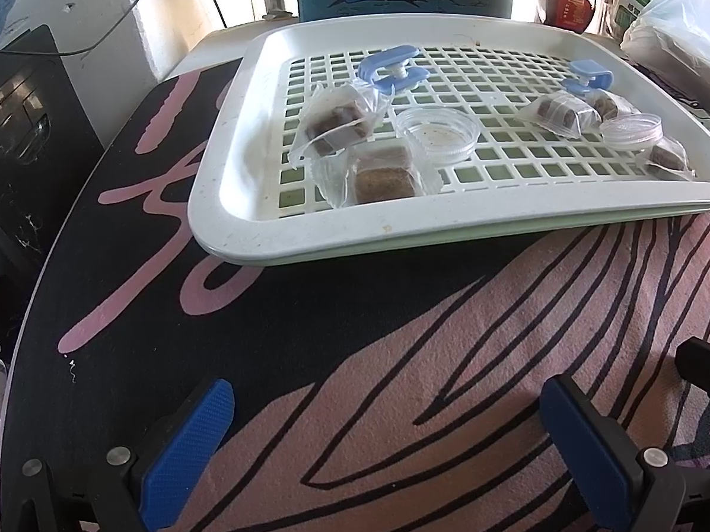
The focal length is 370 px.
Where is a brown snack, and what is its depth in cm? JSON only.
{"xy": [380, 184], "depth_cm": 13.1}
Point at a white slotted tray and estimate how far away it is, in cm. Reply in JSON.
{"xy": [255, 208], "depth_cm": 14.3}
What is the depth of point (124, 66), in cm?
28.6
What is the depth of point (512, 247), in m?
0.15
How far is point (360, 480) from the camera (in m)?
0.10
